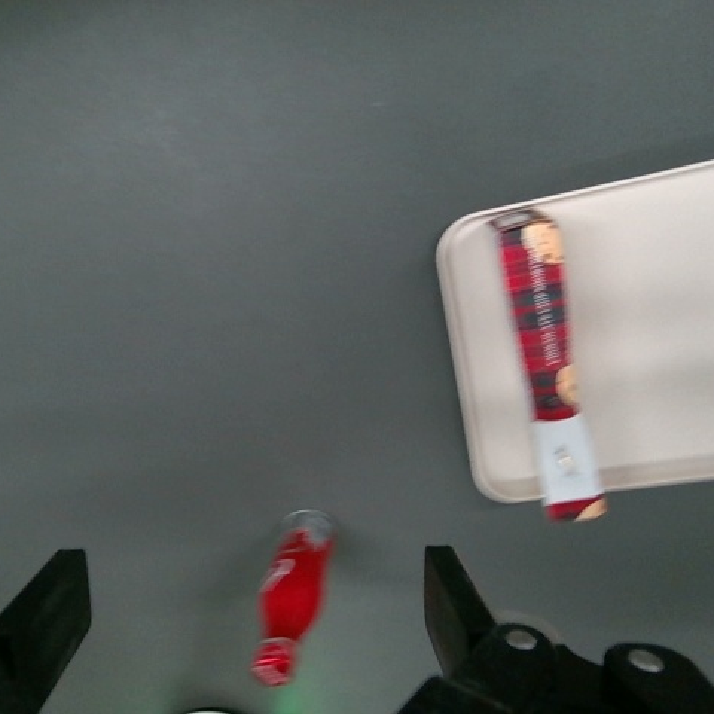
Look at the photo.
Question: Is the tray at x=662, y=327 left or right of the gripper, and by how much in centimeters?
Answer: Right by 31.6 centimeters

Question: What is the red bottle at x=293, y=597's position relative to the fingertips, in the tool frame in centimeters?
Answer: Right by 1.3 centimeters, then down by 17.4 centimeters, then forward by 26.0 centimeters

Question: Going by the picture from the wrist, should the gripper shift up or shift down to point at the tray at x=662, y=327?
Answer: Up

Question: What distance along the pointing axis separates the jaws from the tray at x=662, y=327 in centimeters?
Answer: About 31.5 centimeters

